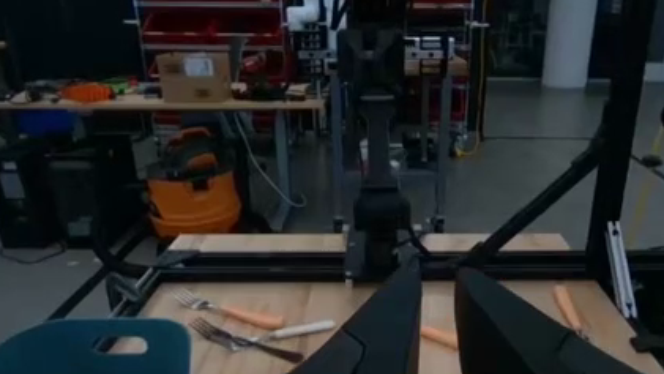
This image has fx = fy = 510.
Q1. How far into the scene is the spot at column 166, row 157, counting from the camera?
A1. 2.95 meters.

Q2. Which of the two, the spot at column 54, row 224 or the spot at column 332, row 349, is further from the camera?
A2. The spot at column 54, row 224.

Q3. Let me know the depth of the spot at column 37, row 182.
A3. 3.04 meters.

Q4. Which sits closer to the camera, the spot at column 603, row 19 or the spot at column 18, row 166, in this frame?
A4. The spot at column 18, row 166.

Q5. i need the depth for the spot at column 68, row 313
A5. 2.40 meters.

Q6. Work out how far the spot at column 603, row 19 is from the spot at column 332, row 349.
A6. 5.92 meters.

